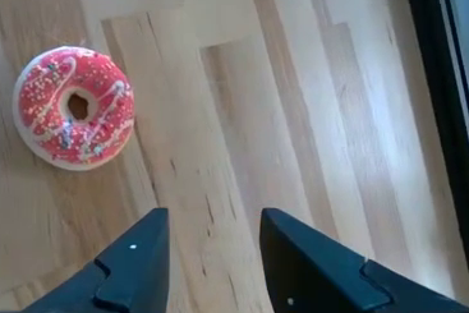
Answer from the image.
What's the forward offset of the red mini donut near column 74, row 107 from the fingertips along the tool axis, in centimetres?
Around 6.6 cm to go.

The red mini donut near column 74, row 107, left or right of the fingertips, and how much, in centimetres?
Maybe 5.3 cm left.

